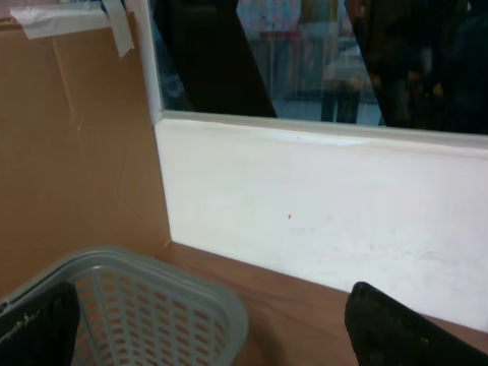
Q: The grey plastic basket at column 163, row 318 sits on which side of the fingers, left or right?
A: Going by the photo, left.
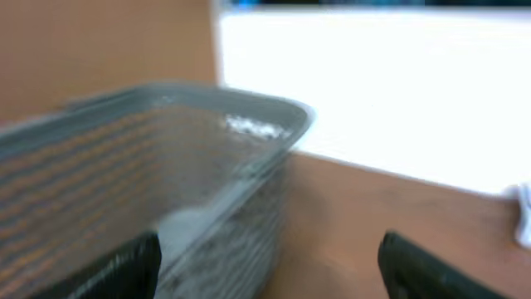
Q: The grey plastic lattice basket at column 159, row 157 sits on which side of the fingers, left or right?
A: Going by the photo, left.
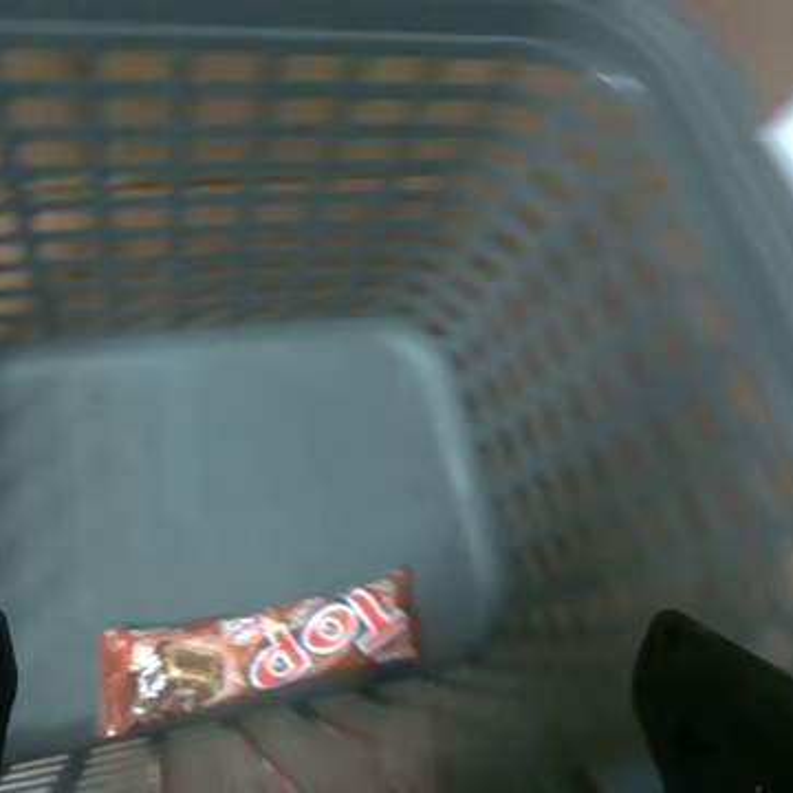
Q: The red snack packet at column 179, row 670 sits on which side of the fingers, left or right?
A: Going by the photo, left.
